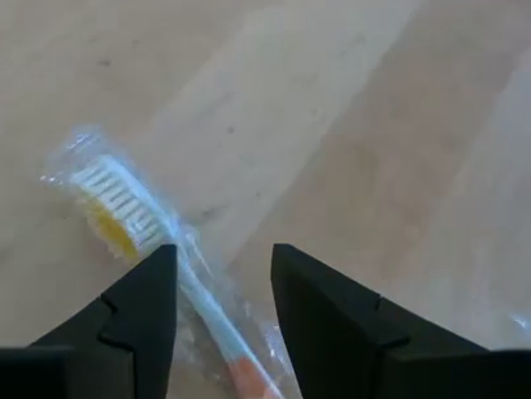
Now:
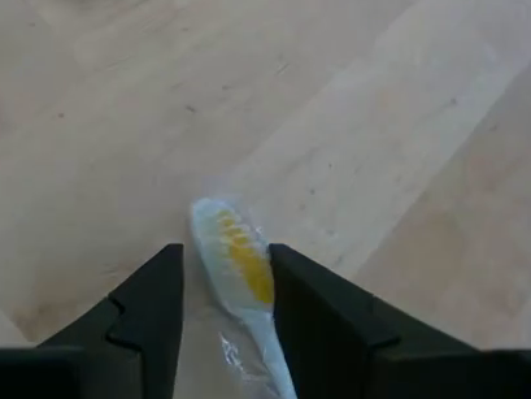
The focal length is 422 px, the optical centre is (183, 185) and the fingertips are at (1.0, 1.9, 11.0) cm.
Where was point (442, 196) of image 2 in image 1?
[351, 128]
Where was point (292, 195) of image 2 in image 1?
[210, 135]
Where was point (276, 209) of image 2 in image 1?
[195, 149]
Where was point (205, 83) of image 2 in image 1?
[115, 39]
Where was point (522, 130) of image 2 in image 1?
[422, 64]
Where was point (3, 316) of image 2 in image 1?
out of view
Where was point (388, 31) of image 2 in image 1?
out of view
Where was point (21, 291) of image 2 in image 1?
out of view
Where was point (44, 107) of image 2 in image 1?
out of view
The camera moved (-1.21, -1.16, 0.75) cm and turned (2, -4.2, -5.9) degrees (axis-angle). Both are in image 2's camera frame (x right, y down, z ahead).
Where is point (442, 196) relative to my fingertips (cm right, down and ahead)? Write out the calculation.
Same point in image 1: (351, 128)
Lens distortion: small
Corrected for the turn = (351, 128) rotated by (-2, 4.2, 5.9) degrees = (392, 161)
Shift in x = 392 - 442 = -50 px
Pixels from centre = 392 - 183 = 209 px
Depth = (focal length · move right - pixels from centre · move ahead) / shift = (422 · (-1.21) - 209 · 0.75) / (-50) = (-510.62 - 156.75) / (-50) = -667.37 / (-50) = 13.3 cm
Right of the camera = (x - centre x) · depth / focal length = (442 - 183) · 13.3 / 422 = 8.2 cm
Down from the camera = (y - centre y) · depth / focal length = (196 - 185) · 13.3 / 422 = 0.3 cm
Offset = (right, down, depth) - fingertips = (8.2, 0.3, 13.3) - (1.0, 1.9, 11.0) = (7.2, -1.6, 2.3) cm
Would the fingertips close on that exact spot? no
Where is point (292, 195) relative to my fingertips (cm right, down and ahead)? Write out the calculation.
Same point in image 1: (210, 135)
Lens distortion: small
Corrected for the turn = (210, 135) rotated by (-2, 4.2, 5.9) degrees = (245, 154)
Shift in x = 245 - 292 = -47 px
Pixels from centre = 245 - 183 = 62 px
Depth = (focal length · move right - pixels from centre · move ahead) / shift = (422 · (-1.21) - 62 · 0.75) / (-47) = (-510.62 - 46.5) / (-47) = -557.12 / (-47) = 11.9 cm
Right of the camera = (x - centre x) · depth / focal length = (292 - 183) · 11.9 / 422 = 3.1 cm
Down from the camera = (y - centre y) · depth / focal length = (195 - 185) · 11.9 / 422 = 0.3 cm
Offset = (right, down, depth) - fingertips = (3.1, 0.3, 11.9) - (1.0, 1.9, 11.0) = (2.1, -1.6, 0.9) cm
Would the fingertips close on that exact spot? maybe
